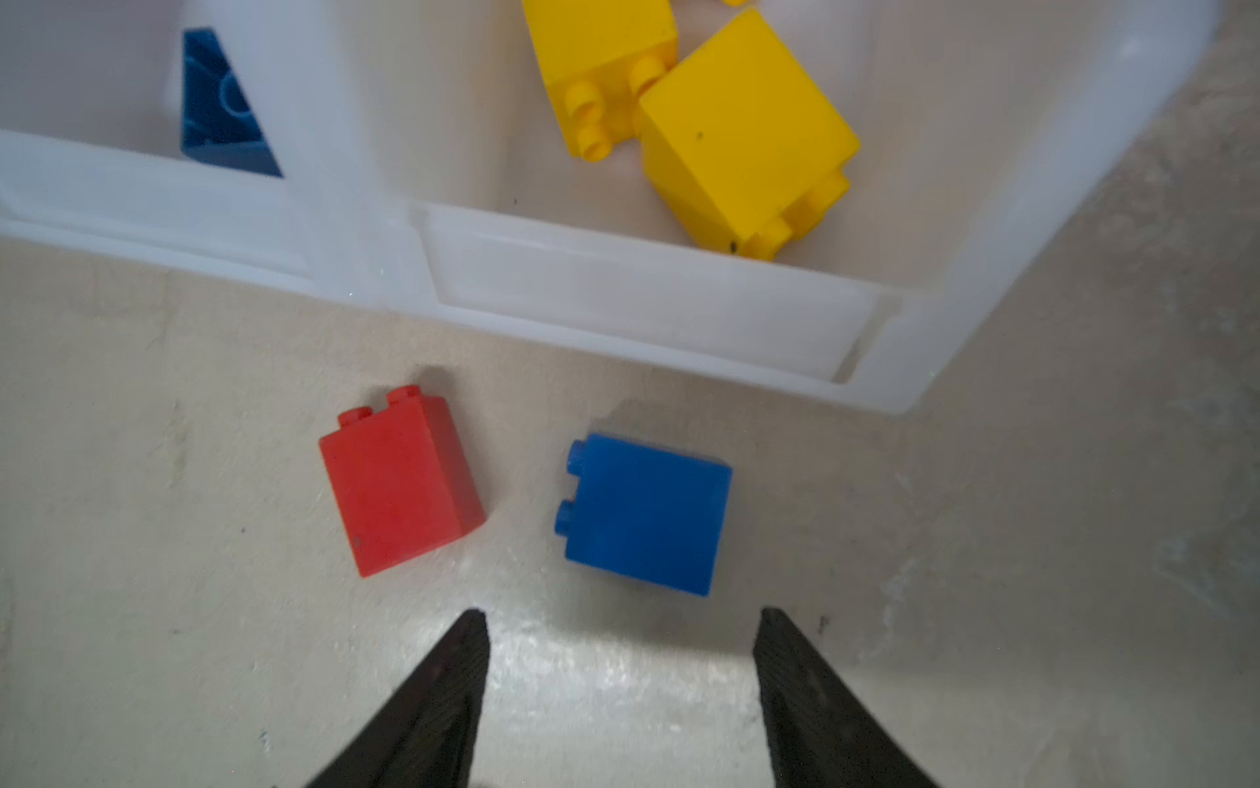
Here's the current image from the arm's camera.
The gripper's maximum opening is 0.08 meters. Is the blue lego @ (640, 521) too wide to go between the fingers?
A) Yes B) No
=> B
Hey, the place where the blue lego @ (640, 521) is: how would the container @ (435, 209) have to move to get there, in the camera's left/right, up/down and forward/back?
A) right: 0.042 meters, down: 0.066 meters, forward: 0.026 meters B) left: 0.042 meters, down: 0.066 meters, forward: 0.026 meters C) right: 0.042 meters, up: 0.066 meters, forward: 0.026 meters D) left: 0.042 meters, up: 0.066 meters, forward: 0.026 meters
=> A
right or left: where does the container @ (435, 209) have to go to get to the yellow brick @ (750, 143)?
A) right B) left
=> A
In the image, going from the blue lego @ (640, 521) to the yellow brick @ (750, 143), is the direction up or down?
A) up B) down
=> A
